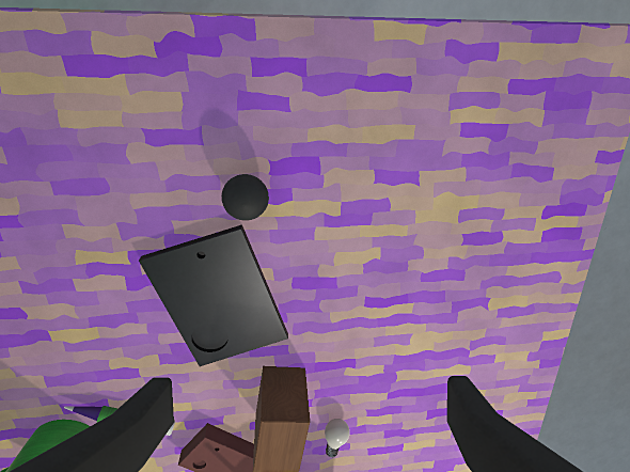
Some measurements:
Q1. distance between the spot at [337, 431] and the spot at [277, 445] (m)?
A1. 0.11

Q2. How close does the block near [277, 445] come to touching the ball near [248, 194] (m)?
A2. 0.20

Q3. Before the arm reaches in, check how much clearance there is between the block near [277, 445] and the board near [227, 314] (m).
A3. 0.03

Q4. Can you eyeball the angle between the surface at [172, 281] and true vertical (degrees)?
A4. 90

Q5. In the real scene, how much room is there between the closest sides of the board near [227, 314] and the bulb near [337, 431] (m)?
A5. 0.15

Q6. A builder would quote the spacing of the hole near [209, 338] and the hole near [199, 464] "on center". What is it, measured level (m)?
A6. 0.19

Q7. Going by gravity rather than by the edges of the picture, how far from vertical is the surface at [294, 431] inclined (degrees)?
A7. 90

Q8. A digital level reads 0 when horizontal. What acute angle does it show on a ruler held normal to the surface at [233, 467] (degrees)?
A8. 90

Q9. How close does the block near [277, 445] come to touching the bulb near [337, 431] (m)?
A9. 0.04

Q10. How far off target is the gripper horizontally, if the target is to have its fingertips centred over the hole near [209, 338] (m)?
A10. 0.22

